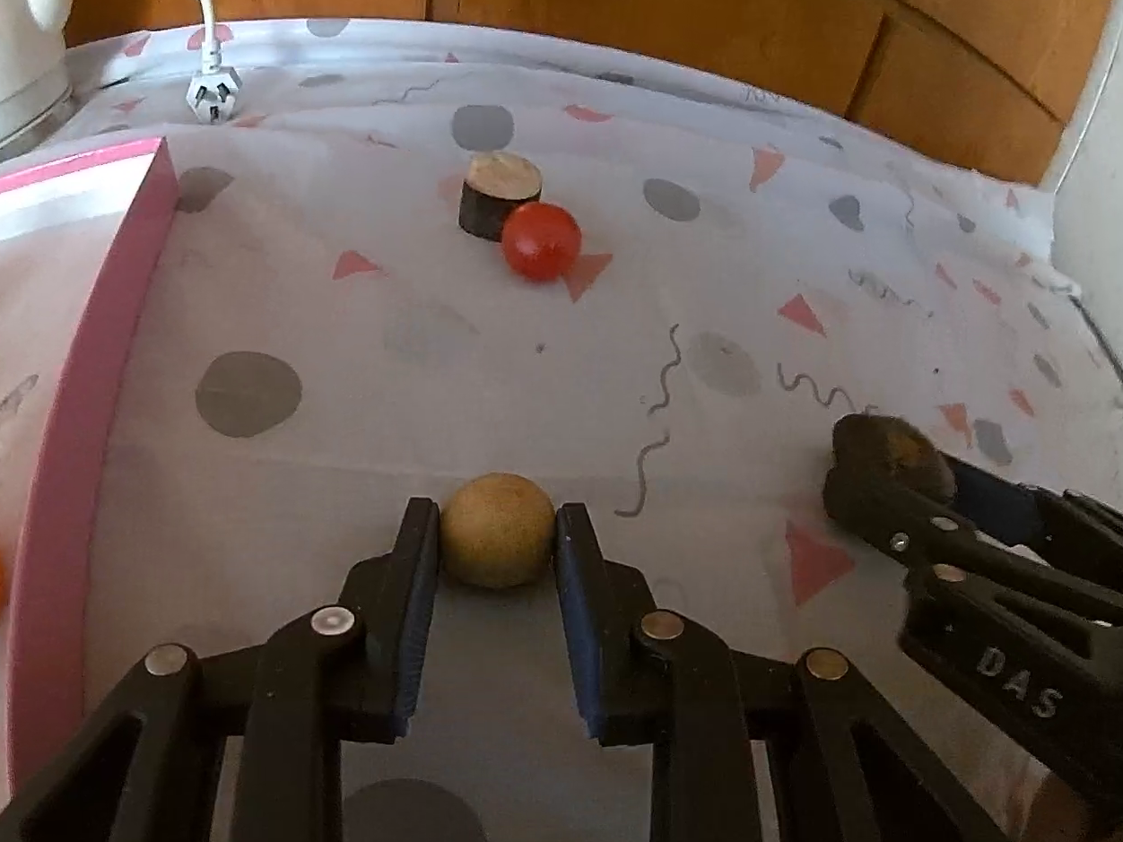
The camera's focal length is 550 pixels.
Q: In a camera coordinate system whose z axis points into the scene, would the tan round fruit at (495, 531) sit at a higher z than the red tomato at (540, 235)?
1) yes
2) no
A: 2
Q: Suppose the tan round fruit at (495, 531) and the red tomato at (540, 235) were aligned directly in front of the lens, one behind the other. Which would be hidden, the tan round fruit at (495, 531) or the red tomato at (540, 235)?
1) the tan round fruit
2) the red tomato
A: 2
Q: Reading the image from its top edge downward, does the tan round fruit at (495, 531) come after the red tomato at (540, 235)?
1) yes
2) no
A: 1
